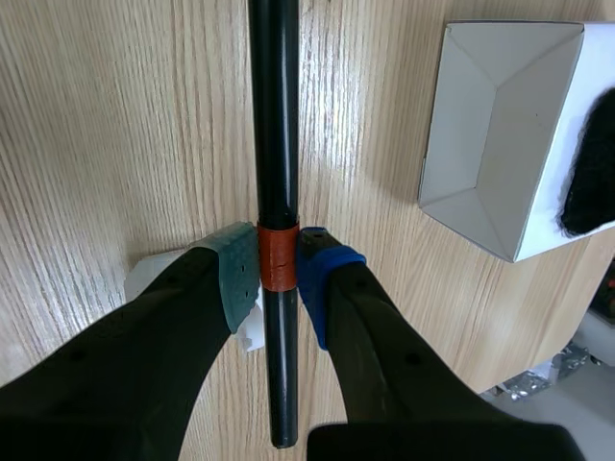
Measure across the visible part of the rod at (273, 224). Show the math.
Physical size ≈ 1.1 cm
Edges: (257, 224), (298, 224)
Size in the image = 298 - 257 = 41 px
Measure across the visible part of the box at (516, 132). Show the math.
Physical size ≈ 11.3 cm
Edges: (497, 256), (535, 21)
Size in the image = √((535 - 497)² + (256 - 21)²) = 238 px
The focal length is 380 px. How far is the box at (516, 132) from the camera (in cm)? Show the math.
Depth = focal length · physical size / size in the image = 380 · 11.3 / 238 = 18.0 cm
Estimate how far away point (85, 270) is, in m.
0.184
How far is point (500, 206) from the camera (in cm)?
19.6
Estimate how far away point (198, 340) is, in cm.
8.5
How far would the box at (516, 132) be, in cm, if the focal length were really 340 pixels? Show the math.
Depth = focal length · physical size / size in the image = 340 · 11.3 / 238 = 16.1 cm
